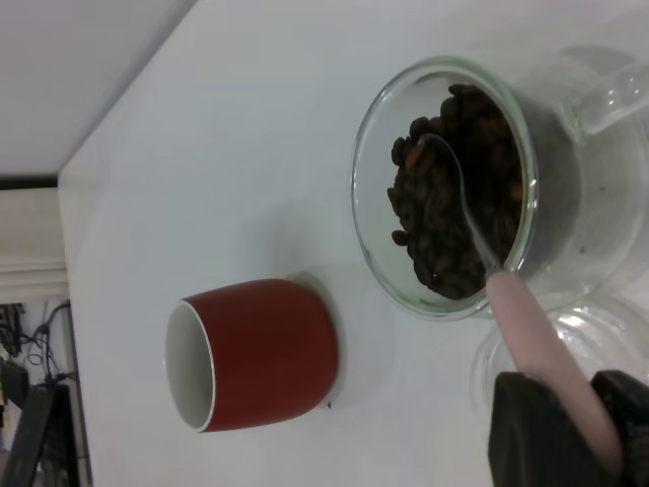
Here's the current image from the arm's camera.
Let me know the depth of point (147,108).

63.1 cm

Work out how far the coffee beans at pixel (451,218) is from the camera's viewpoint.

22.1 cm

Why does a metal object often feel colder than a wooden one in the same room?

Metal conducts heat away from your skin faster than wood does.

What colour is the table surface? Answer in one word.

White

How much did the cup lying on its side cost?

I can't tell the cup's price from the photo.

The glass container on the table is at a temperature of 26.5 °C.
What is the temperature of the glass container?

26.5 °C

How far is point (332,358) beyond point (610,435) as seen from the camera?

27.1 cm

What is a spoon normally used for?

A spoon is normally used for scooping, stirring or eating food.

